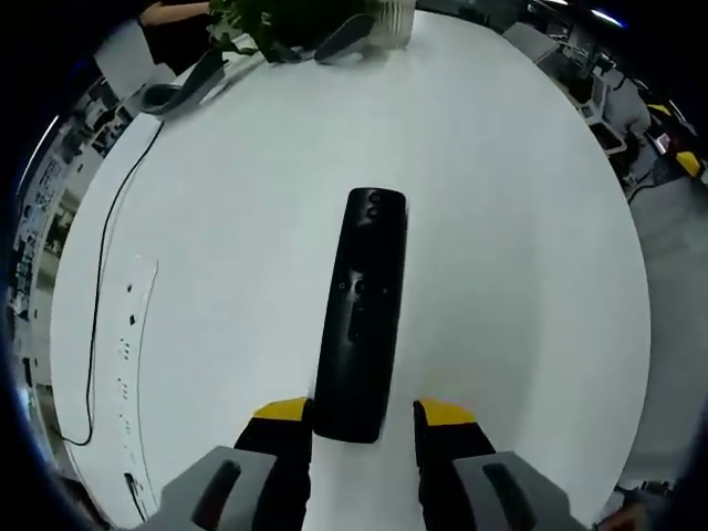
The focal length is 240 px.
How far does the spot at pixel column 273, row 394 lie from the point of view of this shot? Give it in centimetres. 13.0cm.
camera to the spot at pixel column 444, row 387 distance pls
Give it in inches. 5.1in.
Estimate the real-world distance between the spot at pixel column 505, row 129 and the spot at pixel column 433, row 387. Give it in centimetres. 27.5cm.
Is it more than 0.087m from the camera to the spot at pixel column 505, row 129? Yes.
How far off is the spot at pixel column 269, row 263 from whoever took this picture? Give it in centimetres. 15.2cm.
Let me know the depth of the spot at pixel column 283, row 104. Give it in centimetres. 20.2cm.
